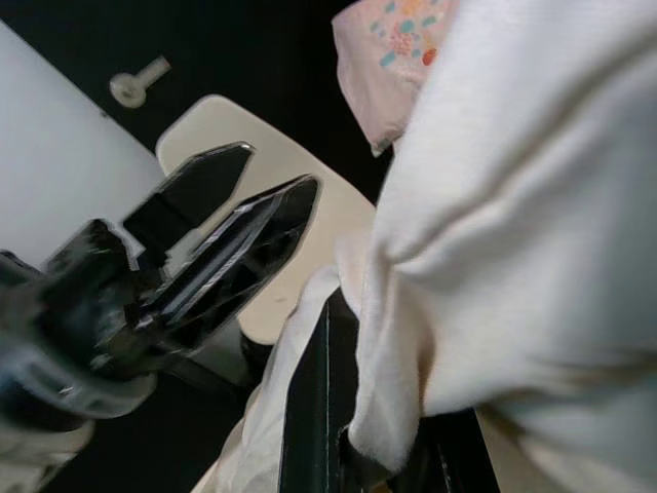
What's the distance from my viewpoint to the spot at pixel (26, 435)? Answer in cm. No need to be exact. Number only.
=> 14
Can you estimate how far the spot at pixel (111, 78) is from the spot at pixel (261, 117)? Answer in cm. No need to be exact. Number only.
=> 33
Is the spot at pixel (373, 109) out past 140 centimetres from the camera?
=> No
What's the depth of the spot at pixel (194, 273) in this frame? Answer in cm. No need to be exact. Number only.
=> 14
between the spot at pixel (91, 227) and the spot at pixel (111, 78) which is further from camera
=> spot at pixel (111, 78)
